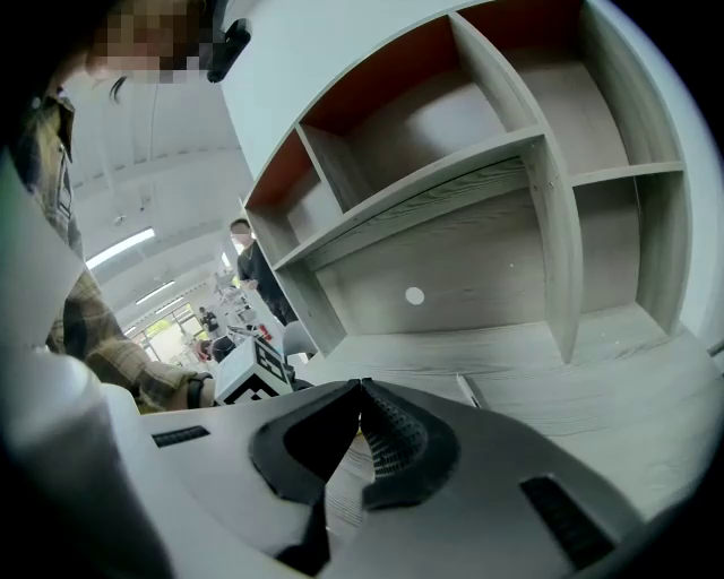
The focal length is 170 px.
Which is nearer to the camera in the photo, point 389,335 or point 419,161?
point 419,161

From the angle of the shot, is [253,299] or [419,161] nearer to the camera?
[419,161]

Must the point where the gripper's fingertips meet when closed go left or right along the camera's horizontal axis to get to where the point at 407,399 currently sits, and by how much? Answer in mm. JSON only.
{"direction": "right", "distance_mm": 31}

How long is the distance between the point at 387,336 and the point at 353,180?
0.429m

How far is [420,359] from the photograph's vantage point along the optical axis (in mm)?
366

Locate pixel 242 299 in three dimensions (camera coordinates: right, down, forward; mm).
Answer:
(-2596, 84, 3298)

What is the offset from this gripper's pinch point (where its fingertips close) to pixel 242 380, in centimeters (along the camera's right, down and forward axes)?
(-11.1, 3.2, 3.3)

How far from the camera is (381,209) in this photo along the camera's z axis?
0.312 meters

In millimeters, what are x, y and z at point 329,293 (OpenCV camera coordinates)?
(-108, -6, 584)

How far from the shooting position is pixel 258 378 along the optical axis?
0.147m

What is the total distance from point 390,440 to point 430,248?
0.353 meters

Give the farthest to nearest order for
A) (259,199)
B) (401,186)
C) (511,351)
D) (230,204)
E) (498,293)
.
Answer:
(230,204) > (259,199) > (498,293) > (511,351) > (401,186)

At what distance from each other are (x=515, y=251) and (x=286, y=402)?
40.0 centimetres

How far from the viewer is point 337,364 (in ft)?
1.598

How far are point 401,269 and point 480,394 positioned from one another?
0.308 meters

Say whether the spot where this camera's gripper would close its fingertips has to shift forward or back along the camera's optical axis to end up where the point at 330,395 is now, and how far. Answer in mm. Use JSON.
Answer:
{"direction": "back", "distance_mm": 23}

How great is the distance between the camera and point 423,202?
0.291m

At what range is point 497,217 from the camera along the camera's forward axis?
0.808ft

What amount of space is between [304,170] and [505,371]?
639 millimetres

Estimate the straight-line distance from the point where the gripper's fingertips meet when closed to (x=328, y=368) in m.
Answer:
0.428

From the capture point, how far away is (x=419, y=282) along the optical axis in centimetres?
39.9

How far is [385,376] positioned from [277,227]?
528 mm

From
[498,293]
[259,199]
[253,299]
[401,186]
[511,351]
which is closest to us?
[401,186]

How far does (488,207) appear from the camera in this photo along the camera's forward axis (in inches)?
9.70

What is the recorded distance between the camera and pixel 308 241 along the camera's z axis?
341 millimetres

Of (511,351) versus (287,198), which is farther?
(287,198)

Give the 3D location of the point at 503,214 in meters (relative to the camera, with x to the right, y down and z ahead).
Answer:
(0.258, -0.146, 0.236)
